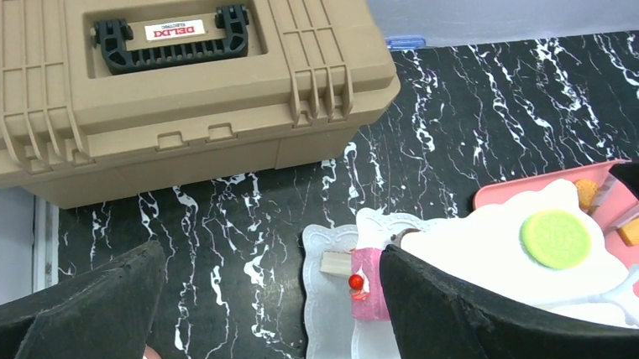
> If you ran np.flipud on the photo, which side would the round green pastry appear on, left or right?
Right
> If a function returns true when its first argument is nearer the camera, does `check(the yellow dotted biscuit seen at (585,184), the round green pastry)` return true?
No
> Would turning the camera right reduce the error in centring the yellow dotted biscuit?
Yes
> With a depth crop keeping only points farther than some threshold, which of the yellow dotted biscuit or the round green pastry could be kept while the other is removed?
The yellow dotted biscuit
